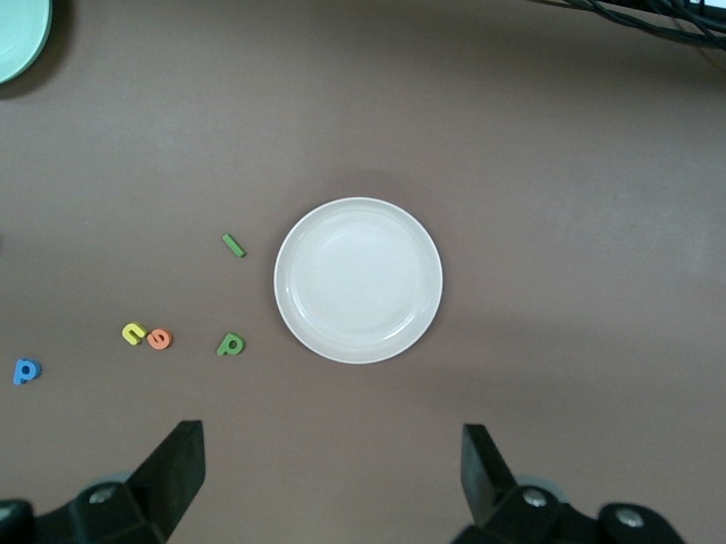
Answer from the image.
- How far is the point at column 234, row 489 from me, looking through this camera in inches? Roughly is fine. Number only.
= 23
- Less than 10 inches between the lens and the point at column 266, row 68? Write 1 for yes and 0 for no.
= 0
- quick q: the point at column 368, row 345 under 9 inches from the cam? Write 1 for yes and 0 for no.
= 0
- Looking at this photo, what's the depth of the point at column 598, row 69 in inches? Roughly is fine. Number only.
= 20
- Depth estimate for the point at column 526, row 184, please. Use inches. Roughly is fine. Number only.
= 21
